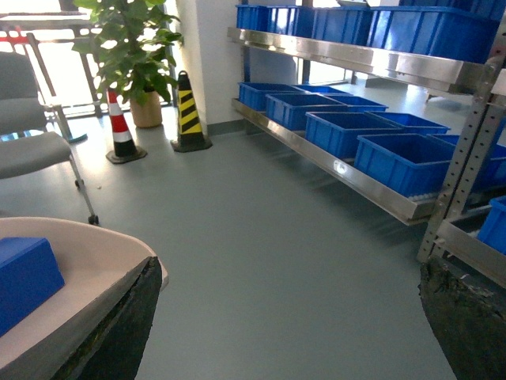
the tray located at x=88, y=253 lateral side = left
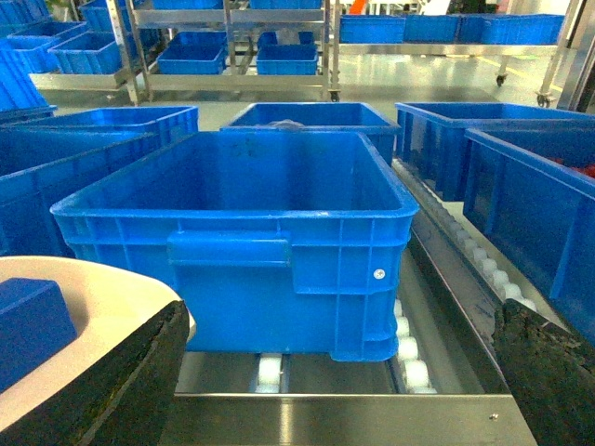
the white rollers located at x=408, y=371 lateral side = right
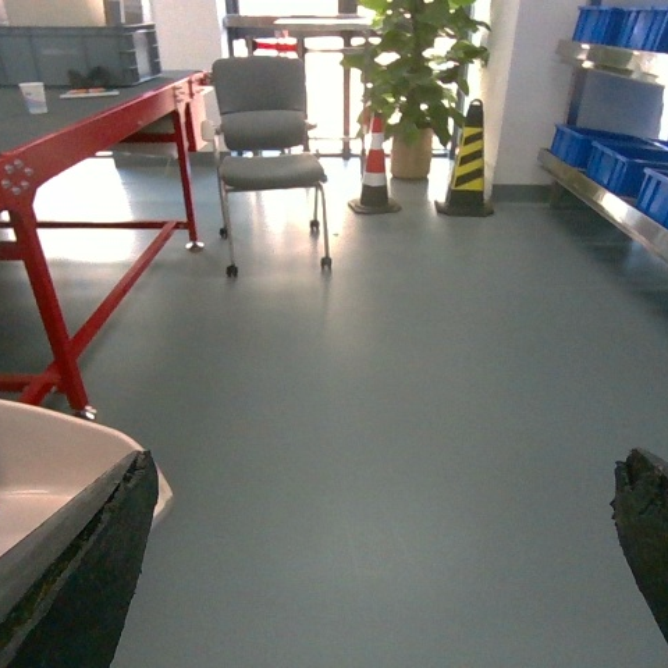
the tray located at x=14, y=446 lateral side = left
